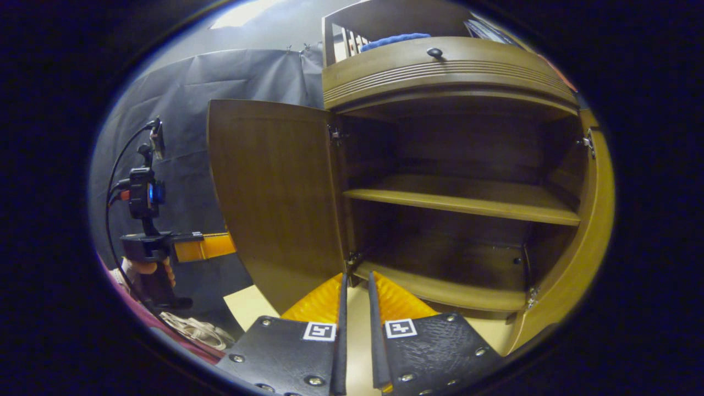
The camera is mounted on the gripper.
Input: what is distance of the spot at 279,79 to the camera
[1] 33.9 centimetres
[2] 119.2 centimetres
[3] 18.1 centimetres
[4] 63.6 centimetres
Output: [4]
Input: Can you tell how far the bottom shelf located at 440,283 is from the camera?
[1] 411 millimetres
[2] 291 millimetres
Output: [1]
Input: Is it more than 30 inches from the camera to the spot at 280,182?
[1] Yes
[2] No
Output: [2]
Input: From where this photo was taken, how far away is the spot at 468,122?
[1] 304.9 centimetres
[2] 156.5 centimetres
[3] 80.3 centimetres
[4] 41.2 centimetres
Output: [4]
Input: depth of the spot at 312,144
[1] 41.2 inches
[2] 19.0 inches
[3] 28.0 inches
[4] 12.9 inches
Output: [4]
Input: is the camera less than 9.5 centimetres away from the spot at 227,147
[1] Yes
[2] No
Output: [2]
